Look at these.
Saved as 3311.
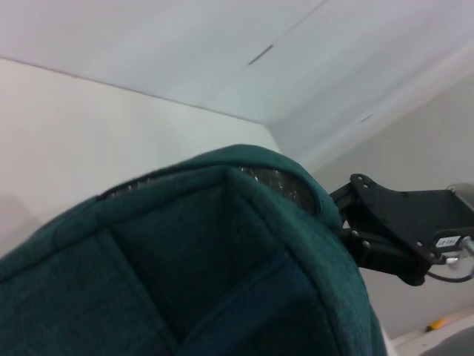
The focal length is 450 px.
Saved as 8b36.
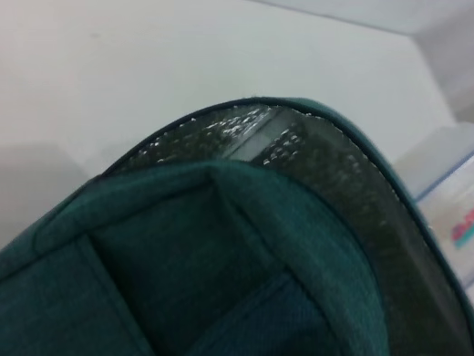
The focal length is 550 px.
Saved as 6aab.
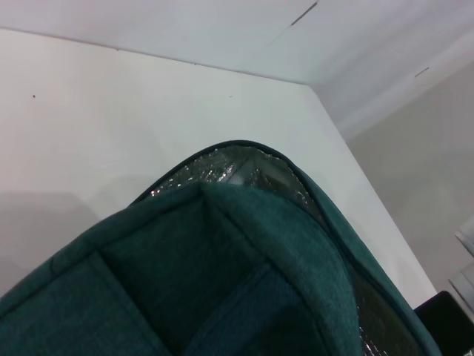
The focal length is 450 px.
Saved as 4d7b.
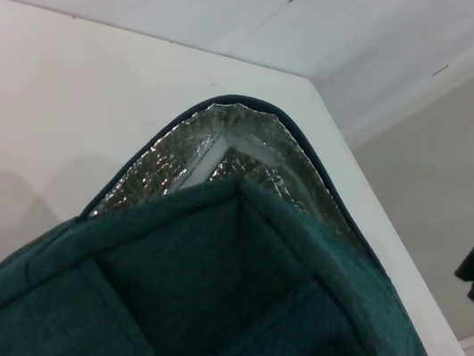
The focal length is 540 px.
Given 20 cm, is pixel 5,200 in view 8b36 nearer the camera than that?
No.
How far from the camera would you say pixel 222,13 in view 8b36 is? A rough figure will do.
55 cm.
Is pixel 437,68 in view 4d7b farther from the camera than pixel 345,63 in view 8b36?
Yes.
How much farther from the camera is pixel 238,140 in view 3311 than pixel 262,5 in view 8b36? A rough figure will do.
15 cm.
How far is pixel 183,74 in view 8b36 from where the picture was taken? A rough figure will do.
47 cm.
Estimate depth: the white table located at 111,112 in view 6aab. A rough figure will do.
43 cm.
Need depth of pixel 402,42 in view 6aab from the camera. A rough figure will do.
90 cm.
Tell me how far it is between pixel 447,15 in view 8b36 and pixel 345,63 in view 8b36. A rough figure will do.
25 cm.
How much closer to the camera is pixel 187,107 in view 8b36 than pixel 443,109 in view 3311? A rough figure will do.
103 cm.
